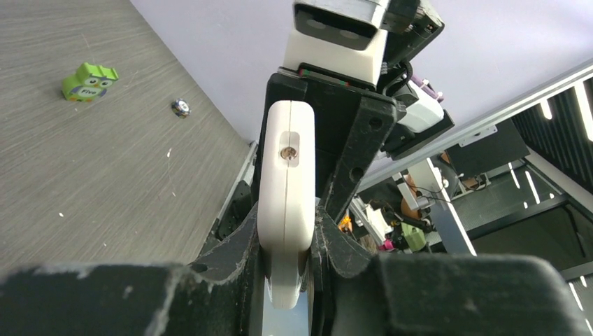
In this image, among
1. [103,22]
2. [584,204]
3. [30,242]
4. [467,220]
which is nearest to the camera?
[30,242]

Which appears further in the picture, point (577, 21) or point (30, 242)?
point (577, 21)

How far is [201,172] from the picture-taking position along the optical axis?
63.0cm

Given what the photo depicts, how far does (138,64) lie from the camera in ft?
2.051

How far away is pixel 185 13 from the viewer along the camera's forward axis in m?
0.746

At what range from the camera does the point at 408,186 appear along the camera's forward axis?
103.4 centimetres

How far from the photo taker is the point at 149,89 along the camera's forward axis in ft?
2.018

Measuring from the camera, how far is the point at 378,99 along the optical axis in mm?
176

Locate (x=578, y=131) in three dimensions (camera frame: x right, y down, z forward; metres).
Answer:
(3.325, -0.435, 3.524)

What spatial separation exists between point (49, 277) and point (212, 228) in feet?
1.879

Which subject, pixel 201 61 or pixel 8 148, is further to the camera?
pixel 201 61

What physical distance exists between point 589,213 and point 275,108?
505.4 cm

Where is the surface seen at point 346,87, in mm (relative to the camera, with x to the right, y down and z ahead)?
(29, -47, 175)

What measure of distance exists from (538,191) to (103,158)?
5.492 meters

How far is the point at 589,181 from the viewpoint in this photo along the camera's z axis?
3.667 meters

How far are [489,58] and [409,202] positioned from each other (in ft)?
1.636

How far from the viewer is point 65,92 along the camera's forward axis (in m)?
0.432

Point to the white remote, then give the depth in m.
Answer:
(287, 175), 0.092 m
